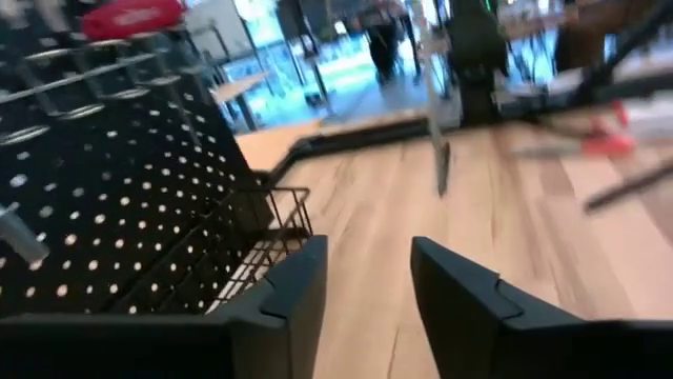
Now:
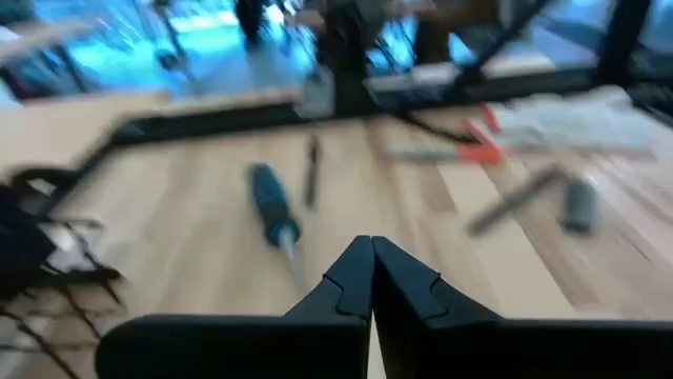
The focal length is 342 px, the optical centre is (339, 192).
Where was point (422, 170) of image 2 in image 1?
[544, 163]
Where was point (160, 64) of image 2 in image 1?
[307, 104]
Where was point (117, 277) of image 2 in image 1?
[307, 237]
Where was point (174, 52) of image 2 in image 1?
[319, 92]
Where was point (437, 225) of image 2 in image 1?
[555, 204]
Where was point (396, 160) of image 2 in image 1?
[520, 157]
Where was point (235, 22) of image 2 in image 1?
[369, 60]
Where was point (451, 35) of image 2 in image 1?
[607, 37]
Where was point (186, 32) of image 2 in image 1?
[327, 74]
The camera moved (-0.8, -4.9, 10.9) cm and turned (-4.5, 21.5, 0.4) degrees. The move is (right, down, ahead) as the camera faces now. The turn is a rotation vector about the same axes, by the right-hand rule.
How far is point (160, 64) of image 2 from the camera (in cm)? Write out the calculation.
Same point in image 1: (307, 104)
Lens distortion: small
Without the rotation = (307, 104) rotated by (4.5, -21.5, -0.4) degrees = (162, 63)
Parallax in x = 162 - 160 = 2 px, too small to triangulate
Depth by eye: about 377.0 cm
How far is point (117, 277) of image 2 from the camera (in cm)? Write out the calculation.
Same point in image 1: (307, 237)
Lens distortion: small
Without the rotation = (307, 237) rotated by (4.5, -21.5, -0.4) degrees = (167, 214)
Parallax in y = 214 - 277 = -63 px
Pixels from centre = 214 - 192 = 22 px
Depth = (focal length * move down - pixels from centre * move ahead) / parallax = (342 * (-4.9) - 22 * 10.9) / (-63) = (-1675.8 - 239.8) / (-63) = -1915.6 / (-63) = 30.4 cm
